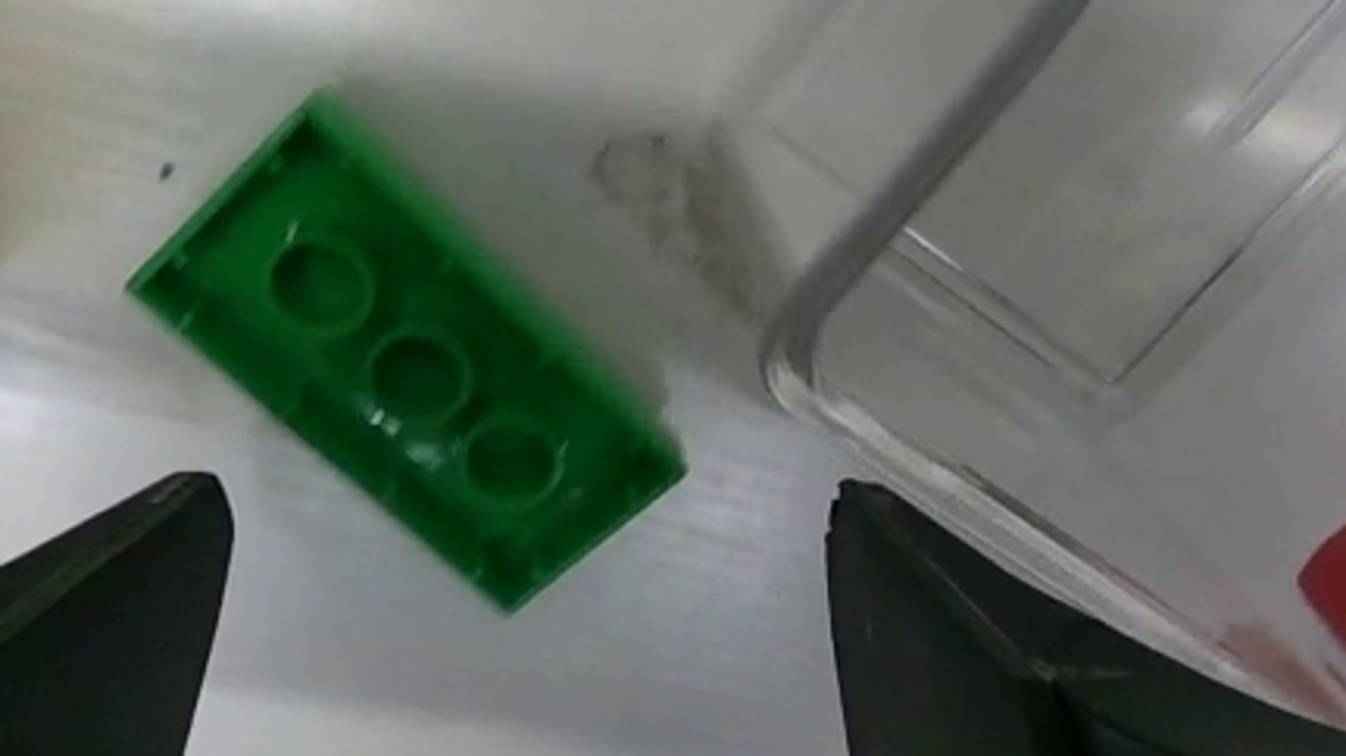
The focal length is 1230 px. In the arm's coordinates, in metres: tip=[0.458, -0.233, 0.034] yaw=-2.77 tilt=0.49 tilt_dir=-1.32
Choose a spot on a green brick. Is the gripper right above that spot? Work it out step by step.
Green brick: pixel (407, 351)
Going straight down, the gripper lands at: (505, 491)
Error right in the picture ≈ -0.011 m
Error up in the picture ≈ 0.018 m
Picture right, in the arm's axes = (cos(yaw), sin(yaw)) = (cos(-2.77), sin(-2.77)) = (-0.932, -0.363)
Picture up, in the arm's axes = (-sin(yaw), cos(yaw)) = (0.363, -0.932)
Move = error right * picture right + error up * picture up = -0.011 * (-0.932, -0.363) + 0.018 * (0.363, -0.932) = (0.017, -0.013) m
Target = tip + move = (0.458, -0.233) + (0.017, -0.013) = (0.475, -0.246) m
Length of the move = sqrt(0.017^2 + (-0.013)^2) = 0.021 m
Lined up (within 0.02 m)? 0.021 >= 0.02, so no
